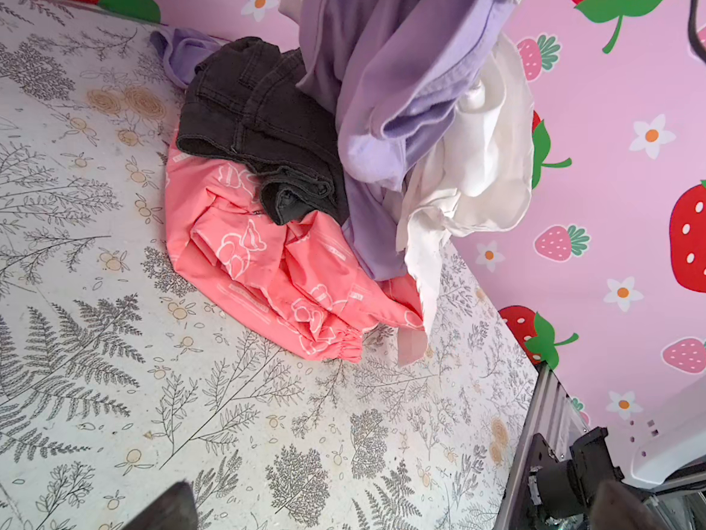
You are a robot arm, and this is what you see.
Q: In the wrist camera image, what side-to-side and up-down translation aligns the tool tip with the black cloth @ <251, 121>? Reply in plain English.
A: Slide 13.5cm left and 3.3cm up.
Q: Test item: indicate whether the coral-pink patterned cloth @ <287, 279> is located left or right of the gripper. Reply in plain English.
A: Left, as far as I can tell.
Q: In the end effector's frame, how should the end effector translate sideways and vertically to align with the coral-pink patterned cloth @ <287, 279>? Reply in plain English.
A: Go 10.3cm left and 9.7cm down.
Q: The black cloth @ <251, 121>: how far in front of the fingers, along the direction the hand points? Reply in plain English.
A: Close to 34.5cm.
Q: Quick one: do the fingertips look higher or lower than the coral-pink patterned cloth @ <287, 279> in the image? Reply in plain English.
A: The fingertips are lower in the image.
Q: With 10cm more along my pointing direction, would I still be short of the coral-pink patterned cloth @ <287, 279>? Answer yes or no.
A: Yes
